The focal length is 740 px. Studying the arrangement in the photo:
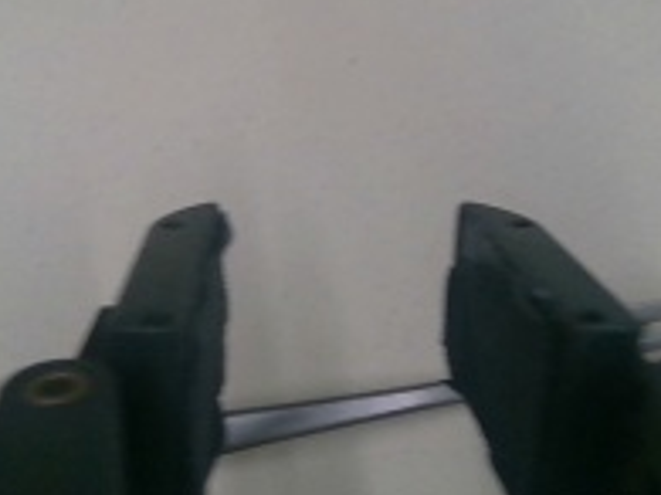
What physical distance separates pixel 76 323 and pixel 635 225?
5.07 inches

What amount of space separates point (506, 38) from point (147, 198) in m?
0.096

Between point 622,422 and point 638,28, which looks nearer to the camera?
point 622,422

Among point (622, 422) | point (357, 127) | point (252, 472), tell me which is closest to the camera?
point (622, 422)

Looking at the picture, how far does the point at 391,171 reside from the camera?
172 mm

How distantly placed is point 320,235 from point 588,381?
96 mm

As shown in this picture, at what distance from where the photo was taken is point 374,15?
0.590ft

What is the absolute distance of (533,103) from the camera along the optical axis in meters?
0.181

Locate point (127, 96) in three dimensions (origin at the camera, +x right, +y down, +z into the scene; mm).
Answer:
(-47, -35, 167)

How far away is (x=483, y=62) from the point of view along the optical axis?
18.1 cm

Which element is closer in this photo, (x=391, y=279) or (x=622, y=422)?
(x=622, y=422)

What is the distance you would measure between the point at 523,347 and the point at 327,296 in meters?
0.084

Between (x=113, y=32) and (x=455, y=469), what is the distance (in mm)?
125

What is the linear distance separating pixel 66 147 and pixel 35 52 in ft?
0.082

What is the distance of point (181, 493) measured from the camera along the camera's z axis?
76 millimetres

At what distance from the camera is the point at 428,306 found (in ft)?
0.545

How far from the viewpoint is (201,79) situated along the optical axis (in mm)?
170

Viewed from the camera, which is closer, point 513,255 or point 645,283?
point 513,255

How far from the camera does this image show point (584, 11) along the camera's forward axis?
0.617 feet

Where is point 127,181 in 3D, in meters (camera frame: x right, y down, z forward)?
(-0.046, -0.015, 0.162)

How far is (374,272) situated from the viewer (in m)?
0.166

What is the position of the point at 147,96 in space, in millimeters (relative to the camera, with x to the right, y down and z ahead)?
(-43, -35, 167)

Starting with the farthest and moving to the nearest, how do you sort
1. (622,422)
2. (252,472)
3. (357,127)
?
1. (357,127)
2. (252,472)
3. (622,422)
